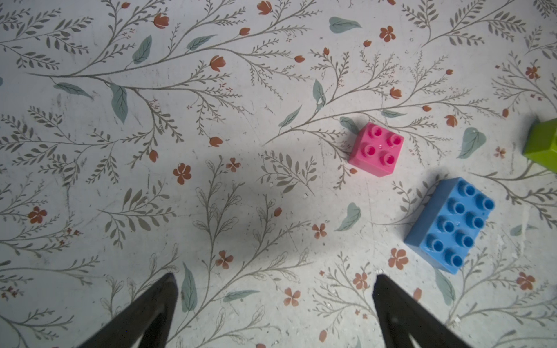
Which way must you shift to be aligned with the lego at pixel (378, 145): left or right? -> Right.
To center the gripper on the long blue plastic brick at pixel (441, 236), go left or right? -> Right.
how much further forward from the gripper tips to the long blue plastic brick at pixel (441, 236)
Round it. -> Around 0.05 m.
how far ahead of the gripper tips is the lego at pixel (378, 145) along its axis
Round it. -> Around 0.09 m.
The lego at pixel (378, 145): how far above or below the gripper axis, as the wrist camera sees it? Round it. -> 0.04 m up.
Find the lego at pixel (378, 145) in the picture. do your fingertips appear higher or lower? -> Lower.
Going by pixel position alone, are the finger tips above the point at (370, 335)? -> Yes.
